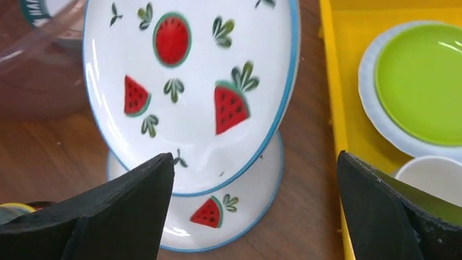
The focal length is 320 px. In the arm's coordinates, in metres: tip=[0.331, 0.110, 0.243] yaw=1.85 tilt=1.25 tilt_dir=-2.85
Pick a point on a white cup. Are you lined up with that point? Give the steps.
White cup: pixel (443, 177)
Where the gripper would land if it went straight down: (263, 209)
Error right in the picture ~ 0.159 m
Error up in the picture ~ 0.017 m
Picture right, in the arm's axes = (cos(yaw), sin(yaw)) = (cos(1.85), sin(1.85)) = (-0.276, 0.961)
Picture up, in the arm's axes = (-sin(yaw), cos(yaw)) = (-0.961, -0.276)
Move = error right * picture right + error up * picture up = 0.159 * (-0.276, 0.961) + 0.017 * (-0.961, -0.276) = (-0.060, 0.148) m
Goal = tip + move = (0.331, 0.110) + (-0.060, 0.148) = (0.271, 0.258) m
Distance to move = sqrt((-0.060)**2 + 0.148**2) = 0.160 m
Lined up (within 0.02 m)? 0.160 >= 0.02, so no
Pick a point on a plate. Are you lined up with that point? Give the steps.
Plate: pixel (192, 31)
Where the gripper would land if it went straight down: (263, 209)
Error right in the picture ~ -0.045 m
Error up in the picture ~ 0.103 m
Picture right, in the arm's axes = (cos(yaw), sin(yaw)) = (cos(1.85), sin(1.85)) = (-0.276, 0.961)
Picture up, in the arm's axes = (-sin(yaw), cos(yaw)) = (-0.961, -0.276)
Move = error right * picture right + error up * picture up = -0.045 * (-0.276, 0.961) + 0.103 * (-0.961, -0.276) = (-0.087, -0.072) m
Goal = tip + move = (0.331, 0.110) + (-0.087, -0.072) = (0.244, 0.038) m
Distance to move = sqrt((-0.087)**2 + (-0.072)**2) = 0.113 m
Lined up (within 0.02 m)? 0.113 >= 0.02, so no
